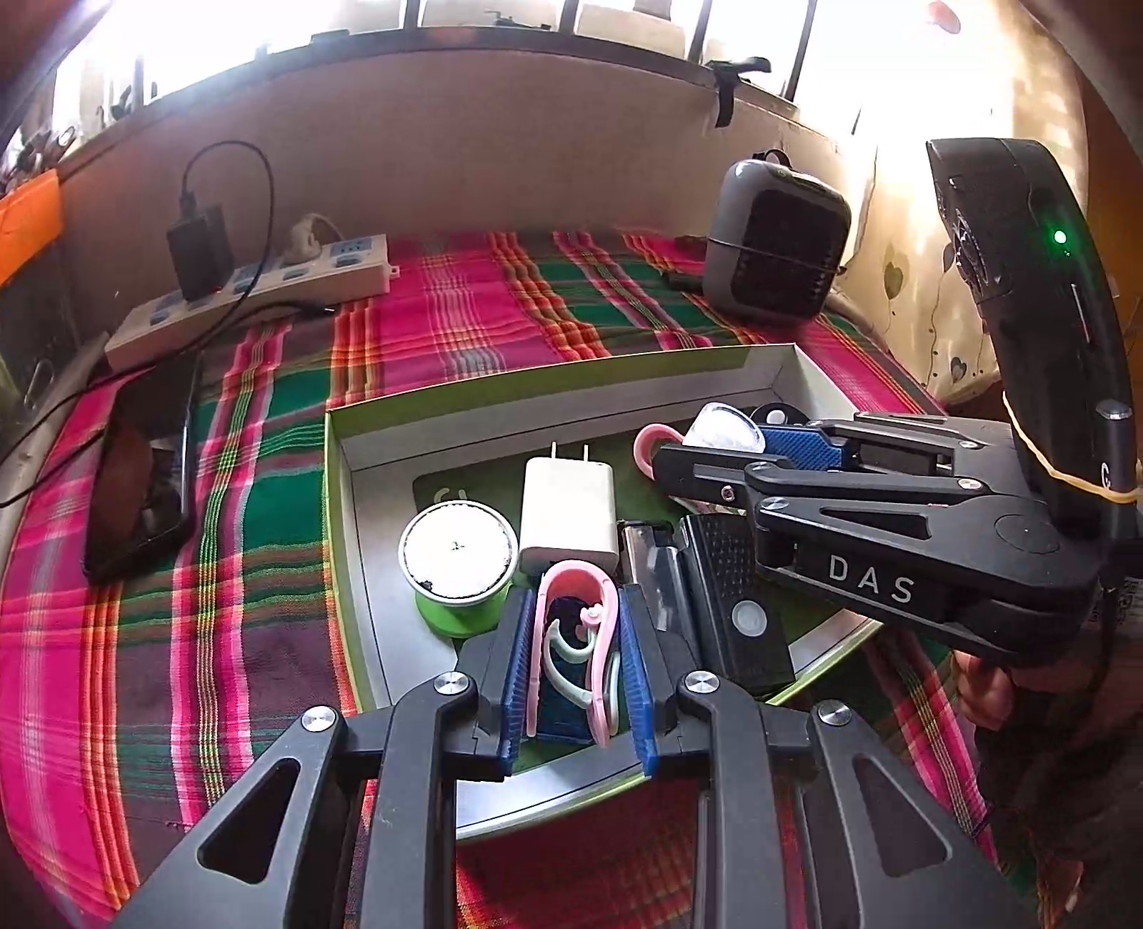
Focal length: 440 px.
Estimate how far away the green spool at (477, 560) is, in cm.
12.5
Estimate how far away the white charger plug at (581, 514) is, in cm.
14.8
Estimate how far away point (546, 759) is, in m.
0.112
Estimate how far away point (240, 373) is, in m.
0.206
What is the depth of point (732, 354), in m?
0.209
